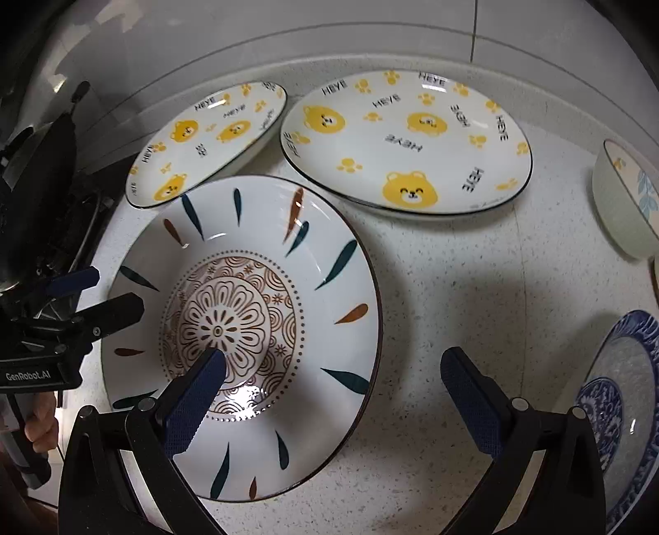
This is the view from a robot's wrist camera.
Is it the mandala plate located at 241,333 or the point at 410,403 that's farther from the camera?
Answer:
The more distant is the mandala plate located at 241,333.
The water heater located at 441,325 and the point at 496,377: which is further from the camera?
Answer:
This image doesn't seem to have a water heater in it.
